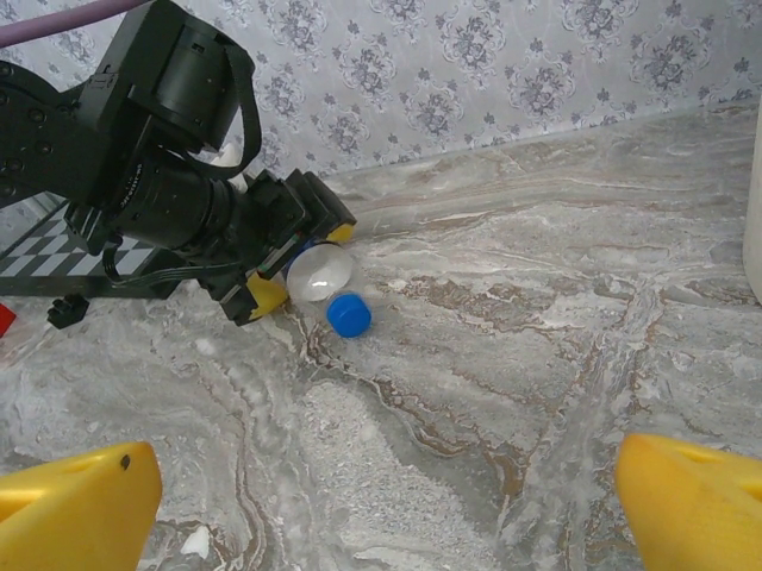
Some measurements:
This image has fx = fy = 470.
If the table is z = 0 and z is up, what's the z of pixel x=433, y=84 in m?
~0.067m.
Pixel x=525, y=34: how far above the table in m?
~0.093m.
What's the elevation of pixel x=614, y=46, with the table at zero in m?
~0.061m.
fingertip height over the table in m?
~0.176m.
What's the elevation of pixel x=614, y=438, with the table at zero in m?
~0.000m.
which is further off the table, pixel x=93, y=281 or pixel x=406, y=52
Pixel x=406, y=52.
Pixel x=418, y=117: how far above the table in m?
~0.034m.
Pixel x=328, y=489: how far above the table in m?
~0.000m.
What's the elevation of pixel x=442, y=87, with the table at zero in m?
~0.061m.
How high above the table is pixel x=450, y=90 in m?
~0.056m.
